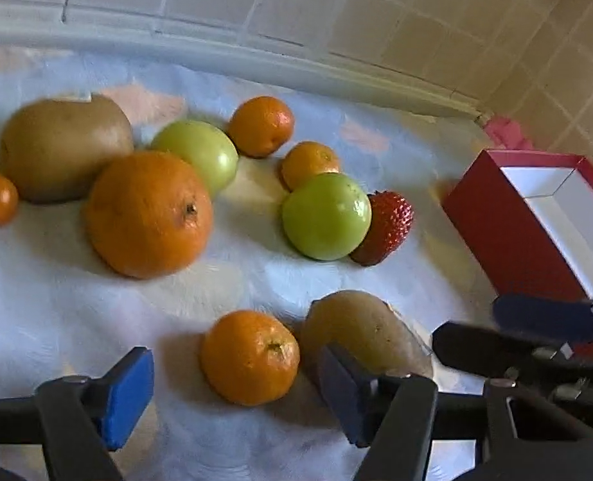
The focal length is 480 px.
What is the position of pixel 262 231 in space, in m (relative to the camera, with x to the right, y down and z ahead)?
(-0.019, -0.005, 0.263)

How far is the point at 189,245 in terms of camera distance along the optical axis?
19.0 cm

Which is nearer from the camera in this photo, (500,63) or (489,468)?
(489,468)

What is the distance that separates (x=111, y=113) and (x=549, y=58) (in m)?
0.525

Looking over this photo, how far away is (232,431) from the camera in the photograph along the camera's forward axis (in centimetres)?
17.6

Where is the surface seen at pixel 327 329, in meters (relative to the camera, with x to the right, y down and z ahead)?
(0.013, 0.038, 0.201)

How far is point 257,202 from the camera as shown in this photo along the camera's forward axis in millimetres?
277

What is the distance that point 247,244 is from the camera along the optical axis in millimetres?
251

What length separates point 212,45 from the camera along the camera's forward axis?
0.353m

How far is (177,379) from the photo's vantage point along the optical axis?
177mm

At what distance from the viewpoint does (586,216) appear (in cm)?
46.7

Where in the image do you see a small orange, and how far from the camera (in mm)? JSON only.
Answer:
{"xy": [250, 356], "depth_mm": 172}

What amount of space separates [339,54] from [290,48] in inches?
2.18

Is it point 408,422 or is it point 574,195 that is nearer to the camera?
point 408,422

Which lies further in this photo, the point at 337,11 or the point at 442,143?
the point at 442,143

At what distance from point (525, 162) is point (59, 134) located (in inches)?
14.98

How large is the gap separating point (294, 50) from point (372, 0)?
0.280ft

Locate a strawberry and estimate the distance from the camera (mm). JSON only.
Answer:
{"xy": [385, 228], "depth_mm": 279}

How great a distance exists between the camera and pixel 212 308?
21.2cm
